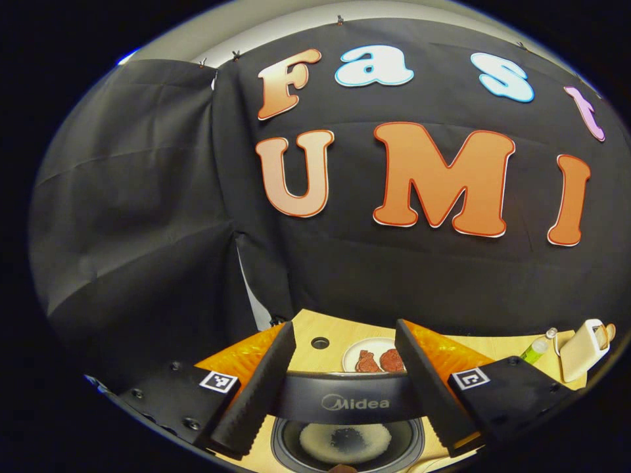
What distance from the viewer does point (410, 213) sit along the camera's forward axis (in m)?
0.487

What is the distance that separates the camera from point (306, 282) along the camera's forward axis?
2.547 feet

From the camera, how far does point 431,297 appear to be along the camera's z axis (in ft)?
1.717

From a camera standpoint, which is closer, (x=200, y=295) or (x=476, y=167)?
(x=476, y=167)

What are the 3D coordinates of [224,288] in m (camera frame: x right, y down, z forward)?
(-0.440, 0.278, 0.911)

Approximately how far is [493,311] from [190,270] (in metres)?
1.065

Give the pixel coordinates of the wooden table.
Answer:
[313,358]

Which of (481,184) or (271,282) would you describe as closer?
(481,184)

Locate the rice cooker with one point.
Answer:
[346,402]

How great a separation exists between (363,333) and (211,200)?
823 mm

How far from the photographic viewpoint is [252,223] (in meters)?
0.902

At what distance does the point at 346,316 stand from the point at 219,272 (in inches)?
23.19

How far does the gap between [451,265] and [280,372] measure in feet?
1.731

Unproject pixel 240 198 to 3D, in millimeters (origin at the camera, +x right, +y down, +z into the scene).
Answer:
(-324, -183, 853)

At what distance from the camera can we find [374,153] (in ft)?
1.602

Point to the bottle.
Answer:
(536, 350)

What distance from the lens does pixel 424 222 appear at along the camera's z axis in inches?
18.71

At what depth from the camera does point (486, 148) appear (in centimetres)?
32.5

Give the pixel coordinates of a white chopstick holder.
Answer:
[581, 351]

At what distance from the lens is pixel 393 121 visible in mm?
431

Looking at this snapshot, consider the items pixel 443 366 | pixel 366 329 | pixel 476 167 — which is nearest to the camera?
pixel 443 366
